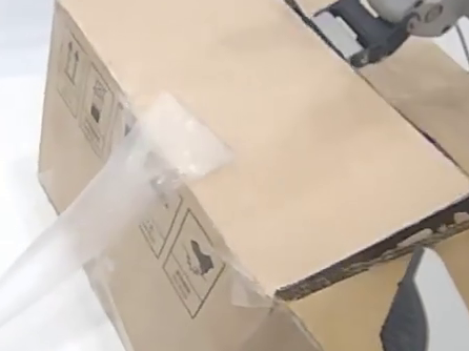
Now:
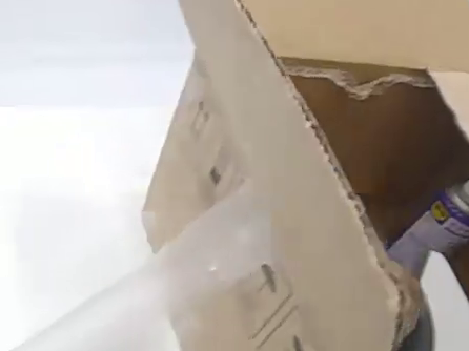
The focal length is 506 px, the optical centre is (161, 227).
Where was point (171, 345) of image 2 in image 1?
[90, 295]
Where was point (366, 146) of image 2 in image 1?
hidden
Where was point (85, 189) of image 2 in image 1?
out of view
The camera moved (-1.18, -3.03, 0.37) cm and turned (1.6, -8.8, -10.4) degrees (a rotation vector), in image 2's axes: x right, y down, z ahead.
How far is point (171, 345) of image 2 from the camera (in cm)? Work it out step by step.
In image 1: (90, 295)
Lens distortion: small
With the camera's turn undone = (90, 295) rotated by (-1.6, 8.8, 10.4) degrees = (155, 302)
Parallax in y = 302 - 345 = -43 px
Pixels from centre = 302 - 227 = 75 px
Depth = (focal length × move down - pixels from centre × move ahead) / parallax = (506 × (-3.03) - 75 × 0.37) / (-43) = (-1533.18 - 27.75) / (-43) = -1560.93 / (-43) = 36.3 cm
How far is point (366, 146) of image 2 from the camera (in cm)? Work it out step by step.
In image 1: hidden, so can't triangulate
Depth ≈ 43.2 cm
